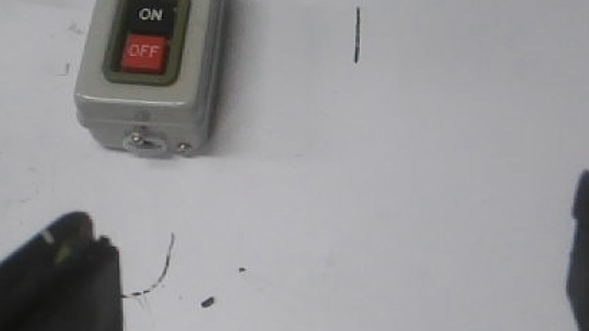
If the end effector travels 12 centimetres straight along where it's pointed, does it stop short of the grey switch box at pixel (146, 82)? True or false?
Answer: true
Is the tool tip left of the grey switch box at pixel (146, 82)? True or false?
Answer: false
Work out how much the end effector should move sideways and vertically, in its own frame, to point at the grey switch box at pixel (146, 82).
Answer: left by 8.3 centimetres and down by 4.6 centimetres
